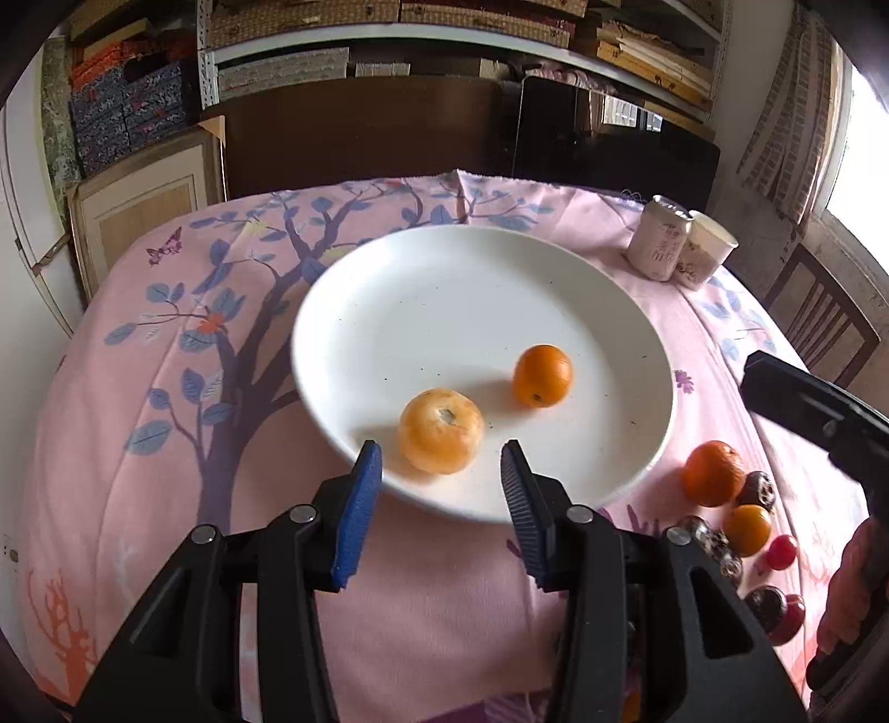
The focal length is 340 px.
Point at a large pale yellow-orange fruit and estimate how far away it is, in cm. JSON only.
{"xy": [439, 425], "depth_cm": 15.4}
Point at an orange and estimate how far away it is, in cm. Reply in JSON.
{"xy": [544, 375], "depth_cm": 18.5}
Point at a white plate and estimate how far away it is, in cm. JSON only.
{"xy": [418, 310], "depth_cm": 25.9}
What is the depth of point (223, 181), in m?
0.714
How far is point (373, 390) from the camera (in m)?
0.207
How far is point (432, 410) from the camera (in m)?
0.158
